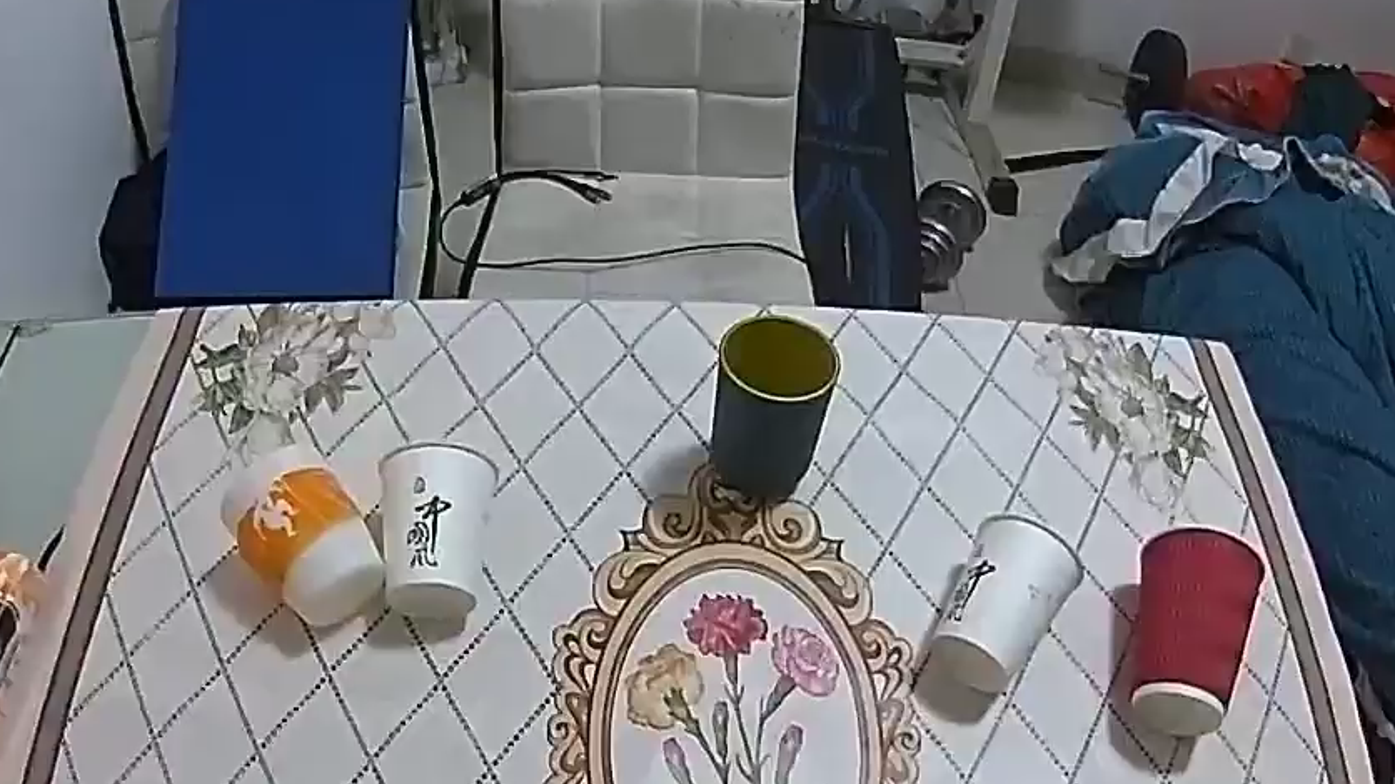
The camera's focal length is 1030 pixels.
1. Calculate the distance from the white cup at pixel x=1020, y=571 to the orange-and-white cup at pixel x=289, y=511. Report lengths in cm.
41.3 centimeters
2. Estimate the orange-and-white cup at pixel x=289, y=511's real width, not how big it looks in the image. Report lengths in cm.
About 7.1 centimeters, judging by the image.
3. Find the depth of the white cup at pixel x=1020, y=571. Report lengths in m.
0.544 meters or so.
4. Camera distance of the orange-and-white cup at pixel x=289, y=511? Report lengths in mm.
Roughly 558 millimeters from the viewpoint.
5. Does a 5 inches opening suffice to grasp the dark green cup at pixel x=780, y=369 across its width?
Yep.
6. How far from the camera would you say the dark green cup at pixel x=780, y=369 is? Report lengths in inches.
I'd estimate 23.8 inches.
